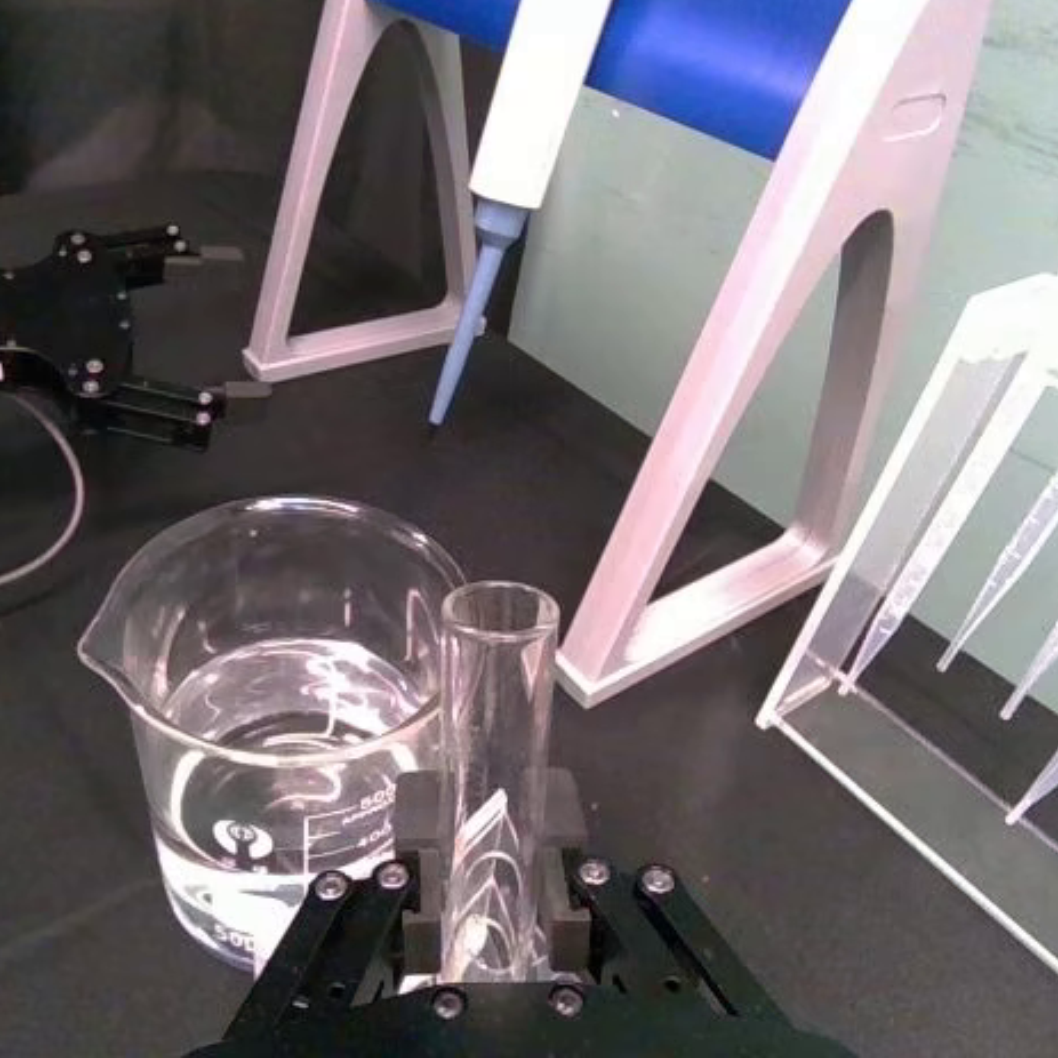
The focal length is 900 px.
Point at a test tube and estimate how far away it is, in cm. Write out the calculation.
Location: (481, 714)
Edge pixels: (444, 780), (542, 783)
Span in pixels = sqrt((542 - 444)^2 + (783 - 780)^2) = 98 px
True span ≈ 1.5 cm
Distance from the camera = focal length * true span / span in pixels = 900 * 1.5 / 98 = 13.8 cm
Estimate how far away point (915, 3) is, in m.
0.236
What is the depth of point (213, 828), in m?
0.221
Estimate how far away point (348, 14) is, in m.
0.437
